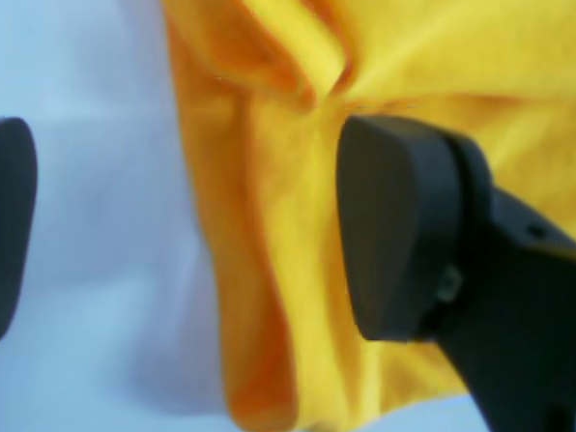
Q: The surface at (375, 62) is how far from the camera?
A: 130mm.
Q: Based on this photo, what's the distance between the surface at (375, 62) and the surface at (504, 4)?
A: 51mm.
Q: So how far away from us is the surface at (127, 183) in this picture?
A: 130mm.
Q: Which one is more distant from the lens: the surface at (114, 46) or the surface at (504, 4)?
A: The surface at (504, 4).
